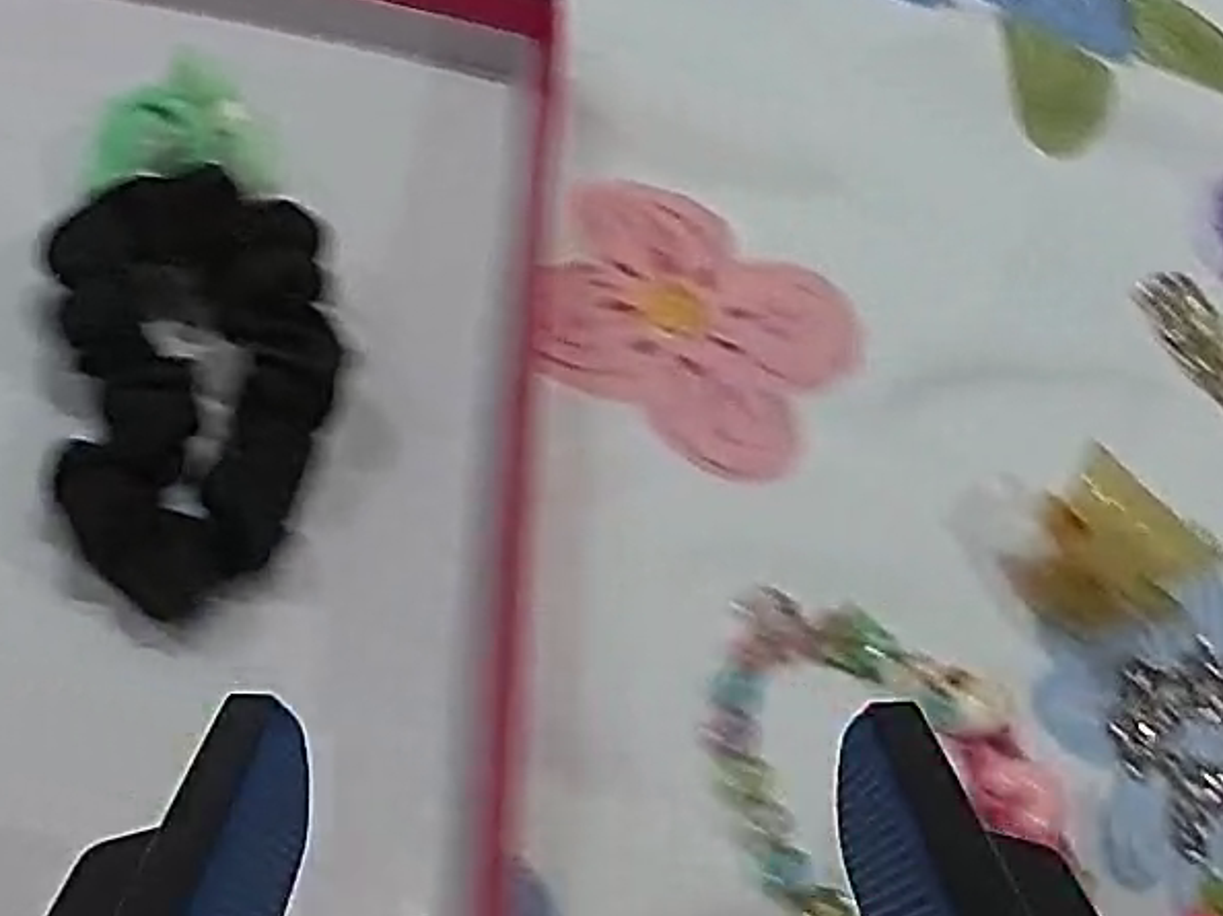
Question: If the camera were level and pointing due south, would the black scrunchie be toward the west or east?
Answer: east

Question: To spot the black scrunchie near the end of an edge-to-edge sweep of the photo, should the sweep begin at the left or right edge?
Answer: right

